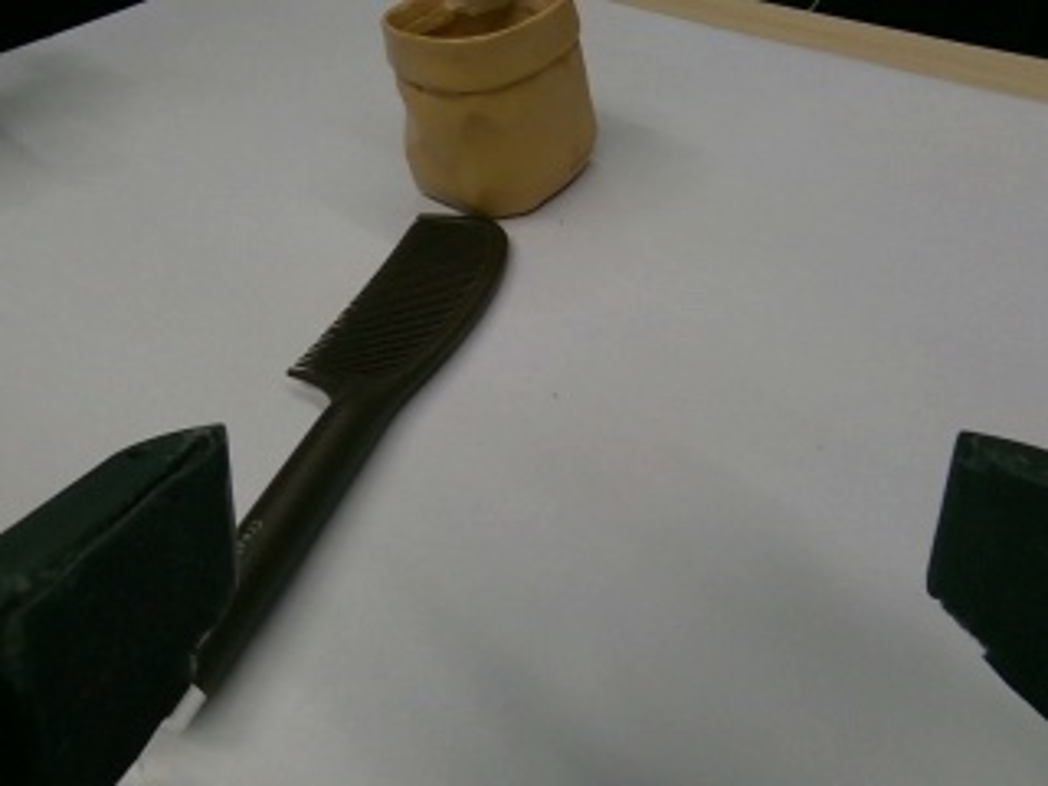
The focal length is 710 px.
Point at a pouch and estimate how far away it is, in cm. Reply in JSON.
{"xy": [489, 103], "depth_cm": 26.7}
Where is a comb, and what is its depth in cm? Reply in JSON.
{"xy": [358, 384], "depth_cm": 23.7}
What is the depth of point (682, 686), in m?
0.171
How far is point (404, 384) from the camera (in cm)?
23.9
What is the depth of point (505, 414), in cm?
23.5
